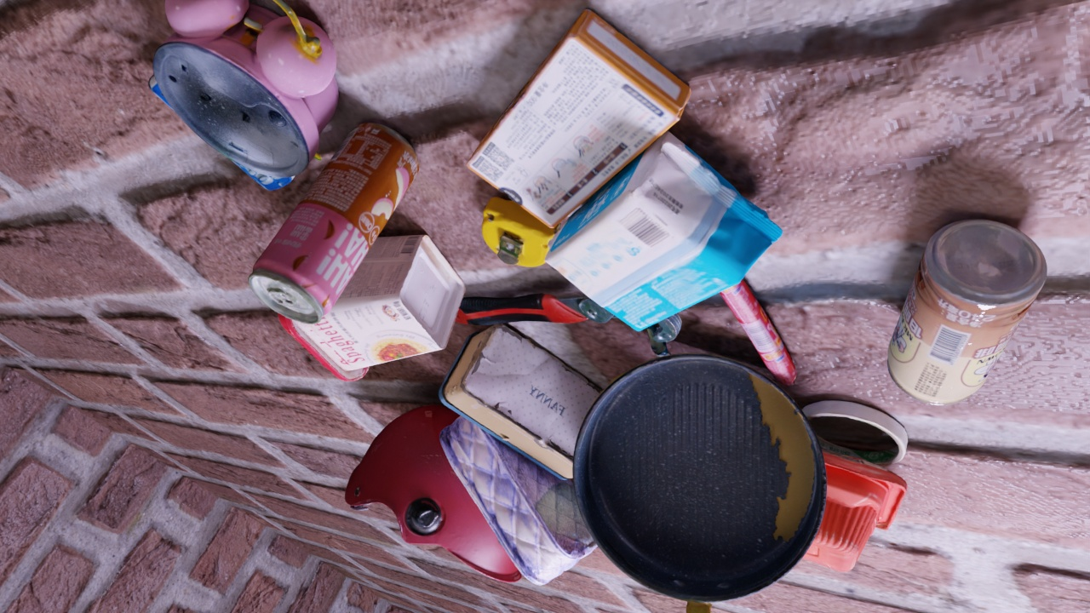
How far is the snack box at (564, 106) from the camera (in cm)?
47.9
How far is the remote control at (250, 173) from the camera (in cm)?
62.9
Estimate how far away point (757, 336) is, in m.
0.558
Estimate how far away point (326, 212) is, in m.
0.522
